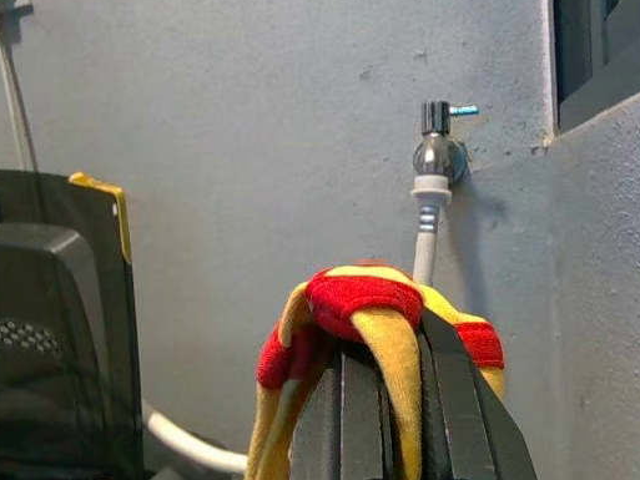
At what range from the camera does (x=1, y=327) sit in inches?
18.25

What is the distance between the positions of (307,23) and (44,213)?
323 mm

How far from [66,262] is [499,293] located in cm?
39.7

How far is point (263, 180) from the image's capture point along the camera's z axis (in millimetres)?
563

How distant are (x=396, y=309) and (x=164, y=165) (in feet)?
1.85

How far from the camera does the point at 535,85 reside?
0.48m

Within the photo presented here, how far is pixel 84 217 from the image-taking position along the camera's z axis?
0.43 m

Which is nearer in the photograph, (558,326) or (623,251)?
(623,251)

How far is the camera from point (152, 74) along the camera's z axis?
60.8cm

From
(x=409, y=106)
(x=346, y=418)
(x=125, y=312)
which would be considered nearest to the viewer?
(x=346, y=418)

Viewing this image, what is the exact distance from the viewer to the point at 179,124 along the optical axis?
0.60 metres

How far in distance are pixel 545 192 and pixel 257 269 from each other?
30.6 cm

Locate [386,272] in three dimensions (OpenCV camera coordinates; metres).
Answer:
(0.012, 0.006, 0.094)

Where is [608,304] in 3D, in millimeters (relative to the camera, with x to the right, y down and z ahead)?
(203, 46, 351)

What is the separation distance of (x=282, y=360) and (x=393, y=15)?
49.9 centimetres

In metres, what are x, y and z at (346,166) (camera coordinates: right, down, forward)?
(0.027, -0.077, 0.533)

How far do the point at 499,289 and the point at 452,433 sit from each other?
453mm

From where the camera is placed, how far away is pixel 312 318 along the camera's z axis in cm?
9.0

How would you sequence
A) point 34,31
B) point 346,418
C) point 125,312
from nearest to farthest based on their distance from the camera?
1. point 346,418
2. point 125,312
3. point 34,31

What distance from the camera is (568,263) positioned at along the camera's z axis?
0.44 m

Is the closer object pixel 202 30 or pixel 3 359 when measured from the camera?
pixel 3 359

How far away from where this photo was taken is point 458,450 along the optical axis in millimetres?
66

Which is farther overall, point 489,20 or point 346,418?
point 489,20
